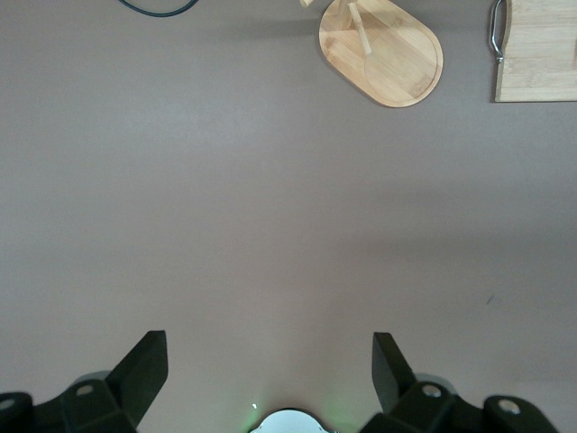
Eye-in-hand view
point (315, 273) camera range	66.6 centimetres.
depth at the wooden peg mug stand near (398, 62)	57.6 centimetres.
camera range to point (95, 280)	69.6 centimetres.
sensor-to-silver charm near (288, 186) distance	No silver charm visible.
